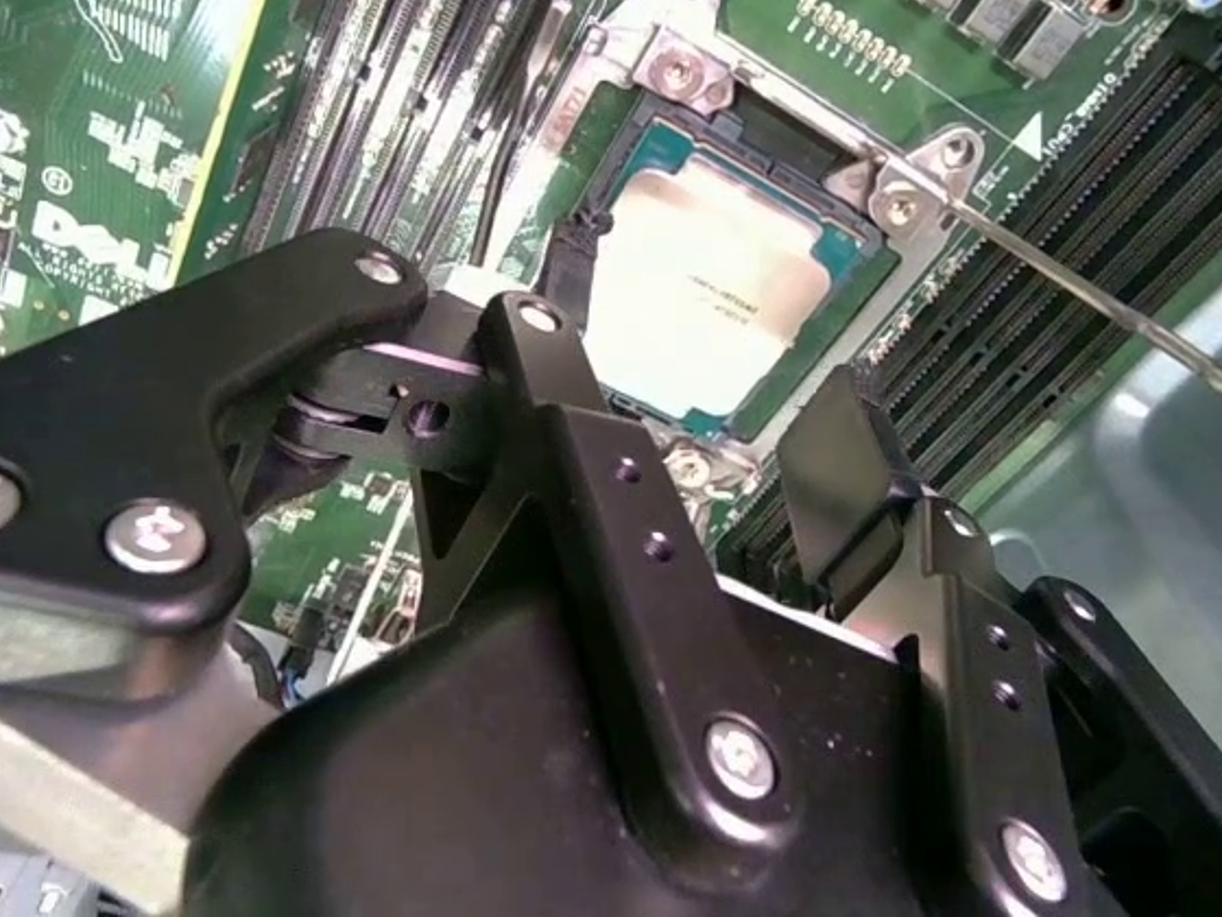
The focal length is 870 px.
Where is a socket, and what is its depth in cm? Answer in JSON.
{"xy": [583, 260], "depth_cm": 13.6}
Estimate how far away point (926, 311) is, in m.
0.172
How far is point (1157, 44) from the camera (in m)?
0.142
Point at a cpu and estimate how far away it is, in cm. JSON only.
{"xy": [710, 282], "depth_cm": 16.0}
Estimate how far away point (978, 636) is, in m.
0.092
